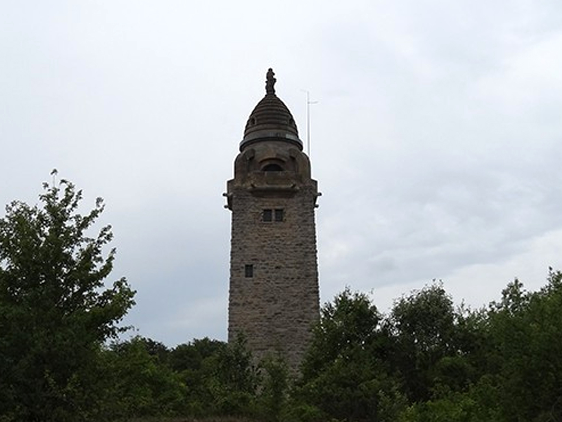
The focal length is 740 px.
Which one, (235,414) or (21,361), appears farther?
(235,414)

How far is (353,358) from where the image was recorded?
78.1 ft

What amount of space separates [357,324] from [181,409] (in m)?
6.39

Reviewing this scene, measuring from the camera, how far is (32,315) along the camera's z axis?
12353 millimetres

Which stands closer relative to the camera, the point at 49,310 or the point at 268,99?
the point at 49,310

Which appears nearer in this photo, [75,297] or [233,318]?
[75,297]

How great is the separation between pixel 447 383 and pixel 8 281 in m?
15.1

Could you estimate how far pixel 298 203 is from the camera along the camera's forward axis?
32.2 metres

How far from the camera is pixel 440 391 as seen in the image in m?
20.3

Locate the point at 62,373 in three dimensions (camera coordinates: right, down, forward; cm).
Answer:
(-361, 269, 1224)

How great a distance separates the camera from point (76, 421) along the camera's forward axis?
38.6 ft

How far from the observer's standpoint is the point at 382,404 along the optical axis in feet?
64.8

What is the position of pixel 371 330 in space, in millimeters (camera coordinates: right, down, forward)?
(3060, 4044, 25188)

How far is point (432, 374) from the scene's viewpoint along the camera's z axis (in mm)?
23881

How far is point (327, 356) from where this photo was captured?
24587 millimetres

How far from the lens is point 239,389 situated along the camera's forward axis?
24.4 meters

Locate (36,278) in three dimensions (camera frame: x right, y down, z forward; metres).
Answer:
(-4.28, 1.17, 12.94)

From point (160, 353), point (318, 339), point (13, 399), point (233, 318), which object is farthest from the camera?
point (160, 353)

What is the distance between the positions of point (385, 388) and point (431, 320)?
4277 millimetres

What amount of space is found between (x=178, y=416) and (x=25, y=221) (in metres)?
9.87

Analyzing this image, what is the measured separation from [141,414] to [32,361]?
9511 millimetres

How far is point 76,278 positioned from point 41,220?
4.86ft

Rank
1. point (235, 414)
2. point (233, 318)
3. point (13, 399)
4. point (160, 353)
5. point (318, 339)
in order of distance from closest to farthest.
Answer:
point (13, 399), point (235, 414), point (318, 339), point (233, 318), point (160, 353)
